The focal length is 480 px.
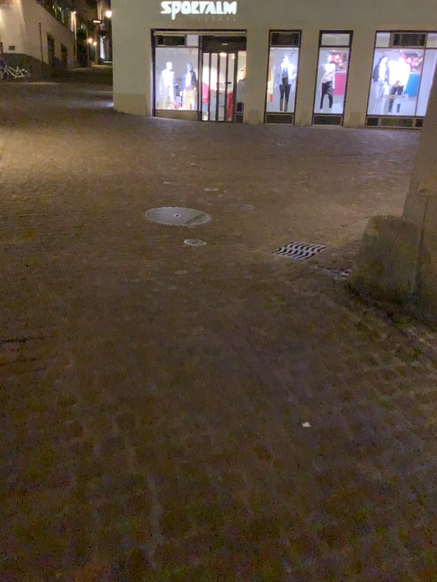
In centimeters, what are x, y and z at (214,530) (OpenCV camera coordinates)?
(-1, 78, 153)

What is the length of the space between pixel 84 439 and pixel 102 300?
4.21 feet

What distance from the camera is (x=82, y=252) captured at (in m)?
3.81

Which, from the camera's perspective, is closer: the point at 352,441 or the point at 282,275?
the point at 352,441

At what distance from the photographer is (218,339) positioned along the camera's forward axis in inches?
105

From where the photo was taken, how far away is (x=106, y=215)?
478 centimetres

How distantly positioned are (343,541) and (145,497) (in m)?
0.66

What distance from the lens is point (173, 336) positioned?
266 cm

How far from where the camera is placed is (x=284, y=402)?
2.19 meters

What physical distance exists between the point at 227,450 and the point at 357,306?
1.66 meters

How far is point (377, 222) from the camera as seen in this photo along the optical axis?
11.1 ft

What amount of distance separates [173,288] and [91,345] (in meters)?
0.88

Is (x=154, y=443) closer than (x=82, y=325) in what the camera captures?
Yes

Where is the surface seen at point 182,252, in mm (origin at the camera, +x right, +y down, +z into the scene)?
(-294, -267, 3975)

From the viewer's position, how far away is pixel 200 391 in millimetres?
2223

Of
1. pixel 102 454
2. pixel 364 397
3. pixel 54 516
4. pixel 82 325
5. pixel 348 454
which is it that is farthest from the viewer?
pixel 82 325

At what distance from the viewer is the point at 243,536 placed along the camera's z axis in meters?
1.52

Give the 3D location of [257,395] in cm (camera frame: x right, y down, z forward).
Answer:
(18, 52, 223)

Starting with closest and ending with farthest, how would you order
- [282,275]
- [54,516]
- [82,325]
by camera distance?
[54,516] < [82,325] < [282,275]

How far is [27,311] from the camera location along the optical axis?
2818 mm

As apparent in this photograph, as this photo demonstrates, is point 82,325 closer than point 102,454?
No

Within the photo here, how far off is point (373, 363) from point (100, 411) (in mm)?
1444

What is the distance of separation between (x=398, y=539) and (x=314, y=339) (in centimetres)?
130
